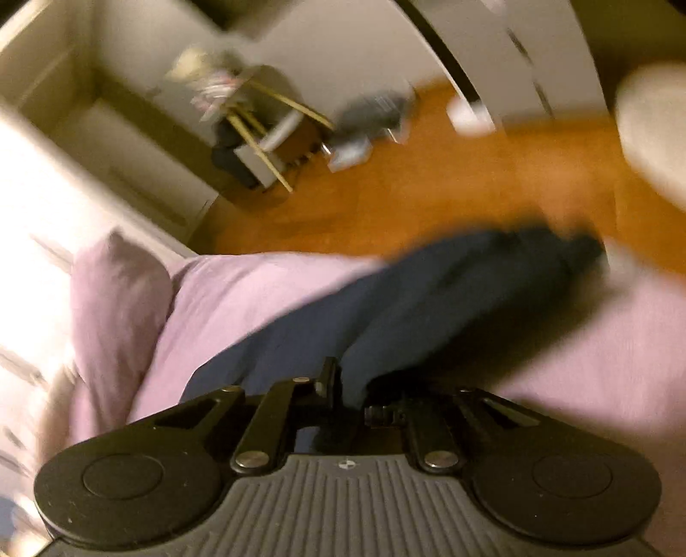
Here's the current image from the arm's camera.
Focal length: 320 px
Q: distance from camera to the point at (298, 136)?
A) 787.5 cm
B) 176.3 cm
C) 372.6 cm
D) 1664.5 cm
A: B)
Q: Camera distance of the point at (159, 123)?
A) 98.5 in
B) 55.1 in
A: A)
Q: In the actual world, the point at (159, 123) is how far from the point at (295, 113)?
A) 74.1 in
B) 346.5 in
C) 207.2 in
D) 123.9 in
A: A)
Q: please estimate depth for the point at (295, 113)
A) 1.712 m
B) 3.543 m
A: A)
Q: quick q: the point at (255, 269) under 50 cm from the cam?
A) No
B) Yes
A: B)
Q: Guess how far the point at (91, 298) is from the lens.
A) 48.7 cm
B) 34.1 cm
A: A)
